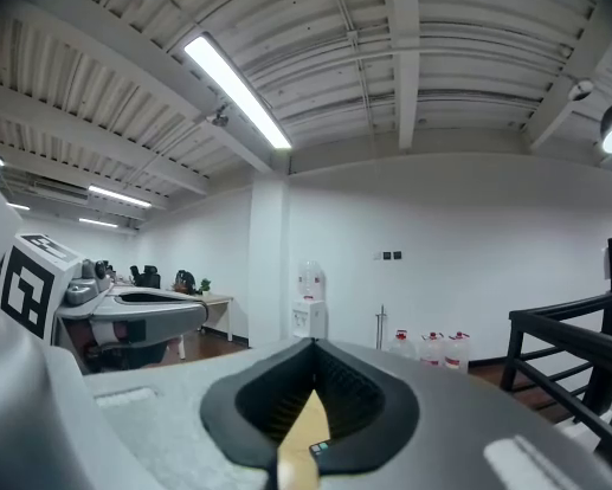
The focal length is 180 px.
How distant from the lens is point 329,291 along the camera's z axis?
2.059 meters

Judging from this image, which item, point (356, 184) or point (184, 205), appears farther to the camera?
point (184, 205)

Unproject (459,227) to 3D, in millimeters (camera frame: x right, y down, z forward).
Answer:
(1661, -211, 1565)

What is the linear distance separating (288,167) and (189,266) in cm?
260.7

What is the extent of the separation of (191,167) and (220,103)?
164.8 centimetres

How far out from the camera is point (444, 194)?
5.471 feet

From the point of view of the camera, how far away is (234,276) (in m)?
2.652

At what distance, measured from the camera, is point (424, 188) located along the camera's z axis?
176.7 cm

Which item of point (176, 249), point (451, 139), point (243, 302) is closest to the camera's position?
point (451, 139)

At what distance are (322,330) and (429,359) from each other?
47.26 inches

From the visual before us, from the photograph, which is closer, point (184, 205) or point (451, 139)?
point (451, 139)

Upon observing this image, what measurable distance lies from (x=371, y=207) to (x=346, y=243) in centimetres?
51.1

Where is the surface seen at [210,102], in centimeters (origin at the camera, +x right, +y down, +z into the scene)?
(-92.9, -138.2, 137.6)

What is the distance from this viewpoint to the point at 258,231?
232.3 centimetres

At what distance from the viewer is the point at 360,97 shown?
150.8 cm

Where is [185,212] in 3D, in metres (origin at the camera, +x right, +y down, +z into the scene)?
(-2.579, -0.720, 3.434)

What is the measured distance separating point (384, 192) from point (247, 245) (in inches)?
78.47

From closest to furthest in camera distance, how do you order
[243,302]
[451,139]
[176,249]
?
[451,139]
[243,302]
[176,249]

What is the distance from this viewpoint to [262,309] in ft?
7.043

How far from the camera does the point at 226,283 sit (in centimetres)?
270.7

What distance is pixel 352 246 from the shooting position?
203.1cm

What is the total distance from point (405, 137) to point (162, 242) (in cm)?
512.5

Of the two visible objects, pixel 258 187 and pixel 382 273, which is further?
pixel 258 187
